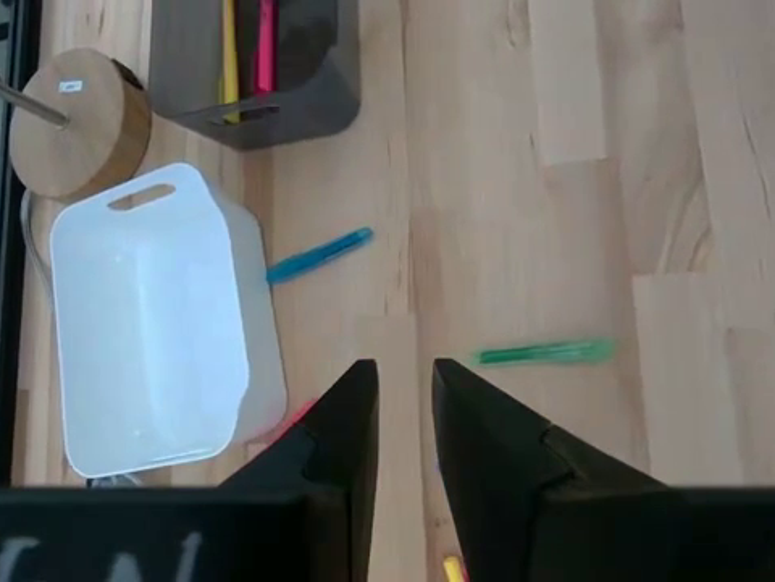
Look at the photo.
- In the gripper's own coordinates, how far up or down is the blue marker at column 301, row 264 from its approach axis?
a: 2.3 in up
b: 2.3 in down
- b
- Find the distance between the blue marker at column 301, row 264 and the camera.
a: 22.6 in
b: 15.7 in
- b
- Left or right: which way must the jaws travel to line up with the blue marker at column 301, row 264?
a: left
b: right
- a
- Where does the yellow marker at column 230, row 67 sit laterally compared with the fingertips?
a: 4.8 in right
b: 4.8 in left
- b
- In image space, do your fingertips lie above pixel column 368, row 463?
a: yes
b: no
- a
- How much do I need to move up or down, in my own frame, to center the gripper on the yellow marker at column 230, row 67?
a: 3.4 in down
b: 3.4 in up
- b
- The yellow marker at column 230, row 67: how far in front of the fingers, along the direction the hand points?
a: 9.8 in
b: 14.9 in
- b
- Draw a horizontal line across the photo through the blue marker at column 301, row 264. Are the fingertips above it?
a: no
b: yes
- a
